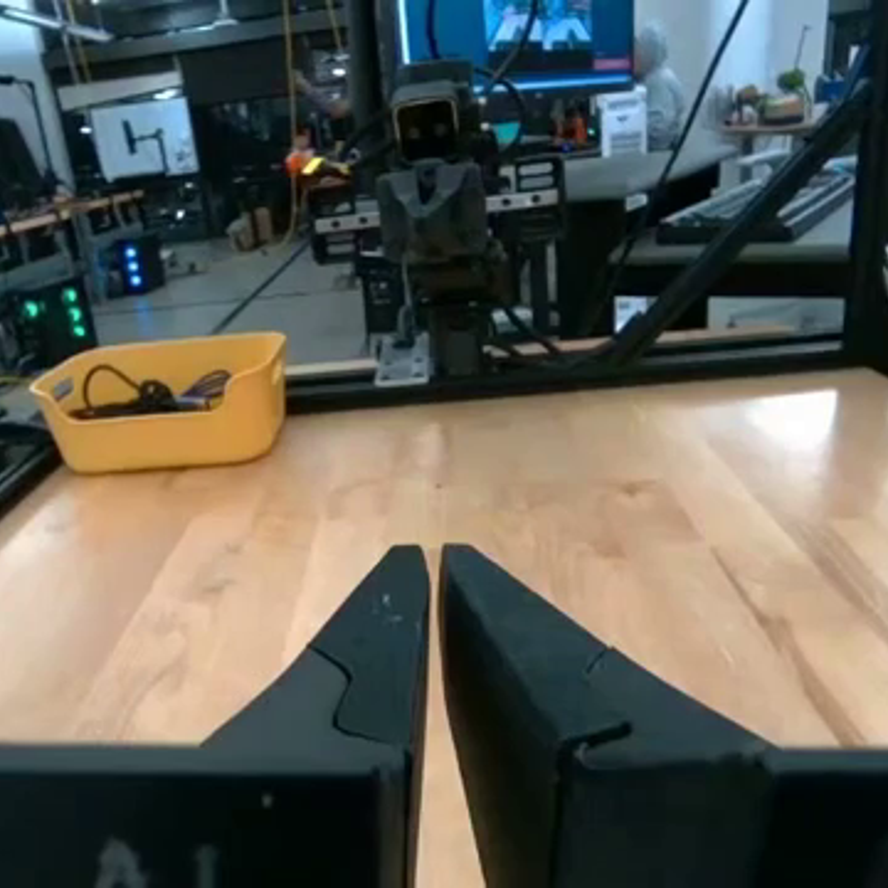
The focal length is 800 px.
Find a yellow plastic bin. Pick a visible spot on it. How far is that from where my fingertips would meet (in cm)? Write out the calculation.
Where the fingertips would meet: at (430, 591), depth: about 11.0 cm
Yellow plastic bin: at (215, 435), depth: about 64.4 cm
Forward = object depth - fingertip depth = 64.4 - 11.0 = 53.4 cm
Right of the fingertips: about -12.3 cm
Down from the fingertips: about -3.2 cm
Distance = sqrt(forward^2 + right^2 + down^2) = sqrt(53.4^2 + (-12.3)^2 + (-3.2)^2) = 54.9 cm
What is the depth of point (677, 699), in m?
0.07
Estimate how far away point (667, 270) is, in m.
0.97
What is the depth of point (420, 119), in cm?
56.1
